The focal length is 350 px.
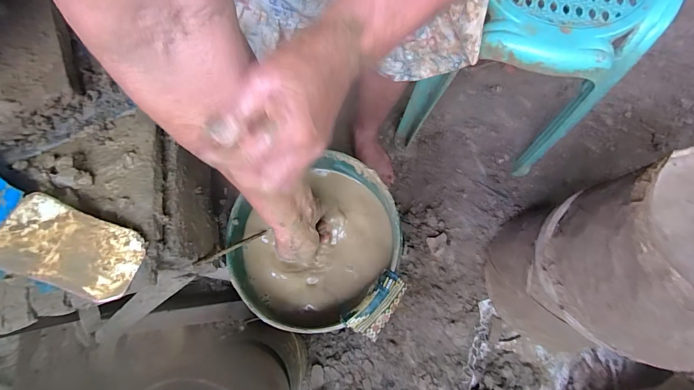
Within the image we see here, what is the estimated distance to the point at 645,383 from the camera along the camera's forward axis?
683 mm

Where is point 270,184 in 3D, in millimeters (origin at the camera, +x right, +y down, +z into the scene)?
(-54, -7, 253)

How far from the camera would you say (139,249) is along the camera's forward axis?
31.5 cm

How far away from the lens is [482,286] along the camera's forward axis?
30.56 inches

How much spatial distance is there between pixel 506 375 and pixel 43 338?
3.235 ft

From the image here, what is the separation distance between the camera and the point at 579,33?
449 mm

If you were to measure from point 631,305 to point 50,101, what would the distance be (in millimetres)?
641

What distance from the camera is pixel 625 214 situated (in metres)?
0.371

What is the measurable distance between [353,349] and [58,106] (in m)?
0.670

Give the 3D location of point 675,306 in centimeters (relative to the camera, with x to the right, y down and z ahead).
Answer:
(31.8, 10.8, 33.0)

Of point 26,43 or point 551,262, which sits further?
point 551,262

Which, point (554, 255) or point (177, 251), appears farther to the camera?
point (554, 255)

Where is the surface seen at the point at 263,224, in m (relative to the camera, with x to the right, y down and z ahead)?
(-0.104, 0.037, 0.444)

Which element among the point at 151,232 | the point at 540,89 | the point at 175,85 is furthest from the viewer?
the point at 540,89

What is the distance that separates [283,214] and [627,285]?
1.231 ft

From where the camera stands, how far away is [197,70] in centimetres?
22.8

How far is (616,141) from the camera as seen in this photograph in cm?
84.8

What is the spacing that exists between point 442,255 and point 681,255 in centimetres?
48.9

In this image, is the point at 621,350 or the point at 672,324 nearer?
the point at 672,324

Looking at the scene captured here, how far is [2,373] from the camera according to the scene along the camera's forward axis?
768mm

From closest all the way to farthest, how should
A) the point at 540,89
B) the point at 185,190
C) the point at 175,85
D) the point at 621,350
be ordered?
the point at 175,85 < the point at 185,190 < the point at 621,350 < the point at 540,89

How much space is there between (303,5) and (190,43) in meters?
0.285

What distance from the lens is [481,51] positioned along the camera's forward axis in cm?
48.7
